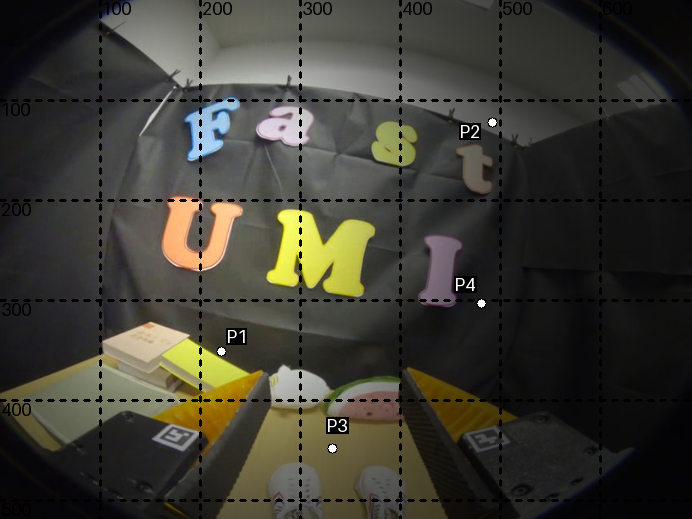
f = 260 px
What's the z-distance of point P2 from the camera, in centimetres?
118.0 cm
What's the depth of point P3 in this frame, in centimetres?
43.6 cm
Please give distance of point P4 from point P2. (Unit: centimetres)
121.6 cm
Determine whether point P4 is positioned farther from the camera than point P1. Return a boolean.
true
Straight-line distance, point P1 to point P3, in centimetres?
63.2 cm
